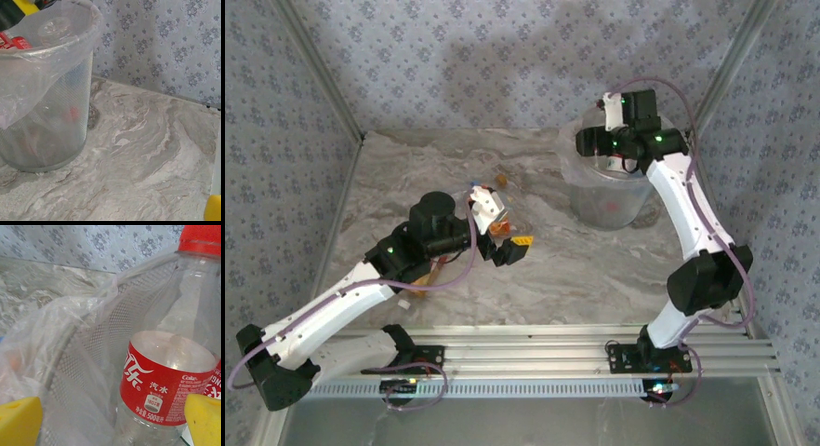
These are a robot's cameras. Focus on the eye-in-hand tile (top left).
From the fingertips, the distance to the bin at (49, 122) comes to 317 mm.
